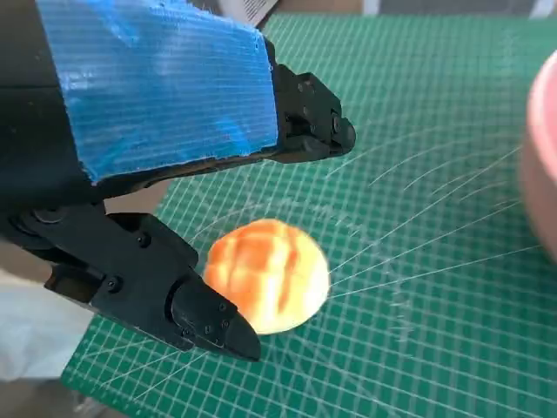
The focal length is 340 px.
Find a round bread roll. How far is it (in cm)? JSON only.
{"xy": [267, 267], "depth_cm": 19.7}
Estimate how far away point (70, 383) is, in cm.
23.0
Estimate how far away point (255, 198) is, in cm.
27.9
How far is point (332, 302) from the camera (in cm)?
22.4
